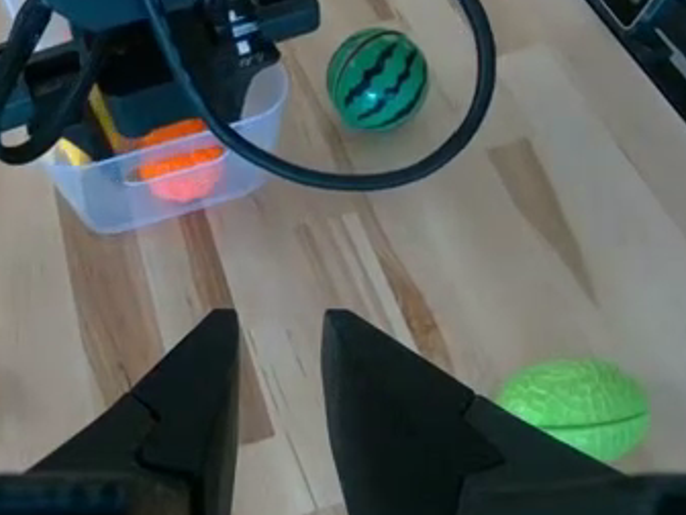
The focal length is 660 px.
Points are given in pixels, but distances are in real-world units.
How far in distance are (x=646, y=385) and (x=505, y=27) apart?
0.859ft

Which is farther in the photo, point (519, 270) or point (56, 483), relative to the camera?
point (519, 270)

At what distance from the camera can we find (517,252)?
0.408 meters

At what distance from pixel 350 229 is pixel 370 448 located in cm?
32.3

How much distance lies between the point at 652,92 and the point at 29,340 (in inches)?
16.90

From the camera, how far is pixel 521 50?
0.485 metres

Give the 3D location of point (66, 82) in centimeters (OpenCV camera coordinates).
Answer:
(-12.1, -7.6, 27.1)

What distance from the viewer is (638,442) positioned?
0.333m

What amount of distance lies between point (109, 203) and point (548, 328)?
25.1 cm

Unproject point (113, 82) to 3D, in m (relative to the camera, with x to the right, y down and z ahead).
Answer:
(-0.098, -0.074, 0.267)

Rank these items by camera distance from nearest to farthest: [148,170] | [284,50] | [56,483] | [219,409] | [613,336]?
[56,483] < [219,409] < [148,170] < [613,336] < [284,50]

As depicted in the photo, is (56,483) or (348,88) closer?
(56,483)

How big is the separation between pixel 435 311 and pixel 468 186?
8.9 centimetres

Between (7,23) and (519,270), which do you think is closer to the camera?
(519,270)

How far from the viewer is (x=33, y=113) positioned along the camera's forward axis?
0.266m

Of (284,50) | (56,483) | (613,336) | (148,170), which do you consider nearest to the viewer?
(56,483)

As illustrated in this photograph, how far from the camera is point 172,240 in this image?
1.272ft

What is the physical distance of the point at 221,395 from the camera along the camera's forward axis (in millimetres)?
74

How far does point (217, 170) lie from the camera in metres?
0.367

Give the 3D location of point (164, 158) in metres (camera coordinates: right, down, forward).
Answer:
(-0.093, -0.051, 0.332)

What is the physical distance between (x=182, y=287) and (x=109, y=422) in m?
0.317

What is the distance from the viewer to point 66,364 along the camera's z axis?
0.347m

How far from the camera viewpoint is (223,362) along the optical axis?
0.083 meters
